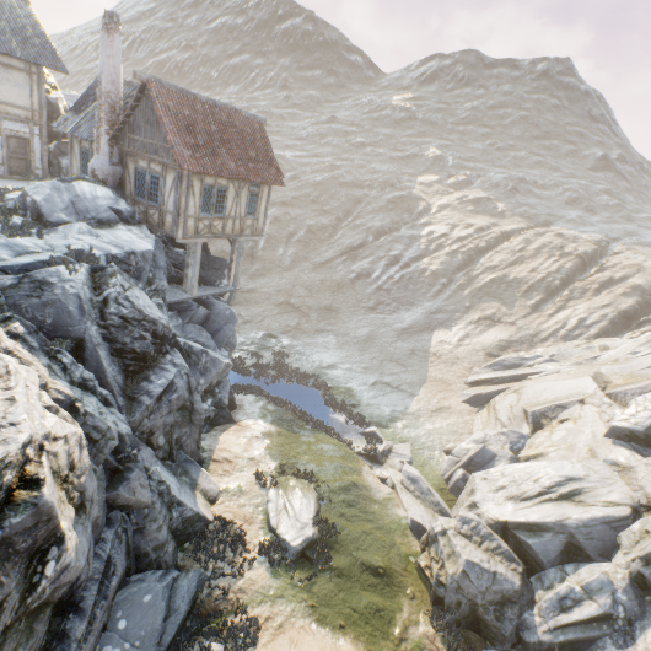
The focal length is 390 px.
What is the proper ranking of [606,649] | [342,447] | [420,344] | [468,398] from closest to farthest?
[606,649], [342,447], [468,398], [420,344]

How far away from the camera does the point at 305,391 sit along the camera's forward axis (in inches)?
1073

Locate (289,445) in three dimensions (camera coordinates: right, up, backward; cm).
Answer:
(-186, -621, -1997)

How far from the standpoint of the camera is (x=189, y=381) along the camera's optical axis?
1431cm

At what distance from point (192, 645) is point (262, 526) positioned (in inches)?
183

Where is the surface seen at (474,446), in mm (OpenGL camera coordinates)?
(8462, -6883, -21944)

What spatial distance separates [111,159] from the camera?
727 inches

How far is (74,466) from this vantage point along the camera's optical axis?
6496mm

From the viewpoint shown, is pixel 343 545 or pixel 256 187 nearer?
pixel 343 545

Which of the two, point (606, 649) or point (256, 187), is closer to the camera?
point (606, 649)

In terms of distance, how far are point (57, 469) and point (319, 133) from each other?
78359 millimetres

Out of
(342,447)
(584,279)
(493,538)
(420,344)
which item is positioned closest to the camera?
(493,538)

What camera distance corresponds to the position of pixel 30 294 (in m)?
9.92

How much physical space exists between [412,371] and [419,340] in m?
4.49

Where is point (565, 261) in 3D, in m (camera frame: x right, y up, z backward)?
(25.09, 6.64, -41.49)

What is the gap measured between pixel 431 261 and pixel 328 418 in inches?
997

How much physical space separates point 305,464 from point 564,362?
69.2 feet

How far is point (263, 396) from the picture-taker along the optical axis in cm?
2514

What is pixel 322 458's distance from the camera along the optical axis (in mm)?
19258

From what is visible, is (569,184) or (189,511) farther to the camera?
(569,184)

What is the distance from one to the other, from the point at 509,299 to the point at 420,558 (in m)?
29.5

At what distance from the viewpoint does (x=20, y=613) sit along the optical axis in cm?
530

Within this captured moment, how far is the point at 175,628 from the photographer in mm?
9618
